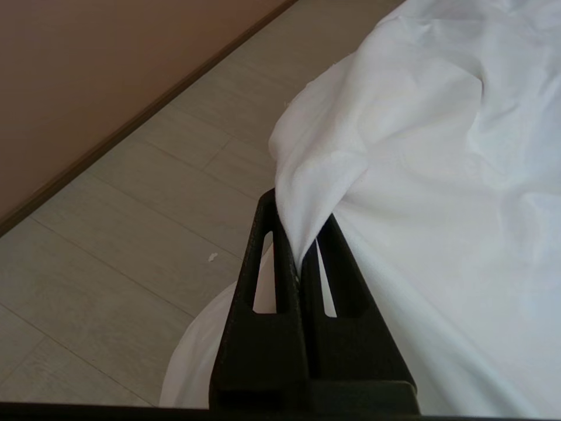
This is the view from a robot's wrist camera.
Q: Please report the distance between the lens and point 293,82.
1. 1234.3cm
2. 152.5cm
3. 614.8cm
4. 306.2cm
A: 2. 152.5cm
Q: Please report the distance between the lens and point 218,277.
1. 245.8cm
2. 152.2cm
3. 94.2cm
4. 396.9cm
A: 3. 94.2cm
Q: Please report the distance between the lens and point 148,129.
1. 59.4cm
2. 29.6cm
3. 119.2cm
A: 3. 119.2cm
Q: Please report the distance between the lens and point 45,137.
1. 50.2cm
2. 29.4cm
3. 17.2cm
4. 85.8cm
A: 4. 85.8cm
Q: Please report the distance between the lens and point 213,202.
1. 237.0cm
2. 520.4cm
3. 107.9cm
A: 3. 107.9cm
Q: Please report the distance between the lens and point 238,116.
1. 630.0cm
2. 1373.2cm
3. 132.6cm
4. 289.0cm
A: 3. 132.6cm
